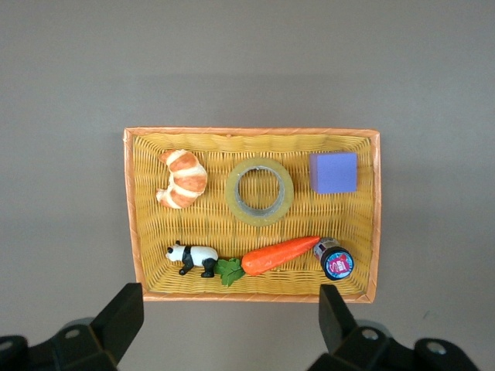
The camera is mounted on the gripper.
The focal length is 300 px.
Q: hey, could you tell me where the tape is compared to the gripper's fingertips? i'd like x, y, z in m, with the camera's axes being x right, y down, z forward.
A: [0.019, -0.017, 0.323]
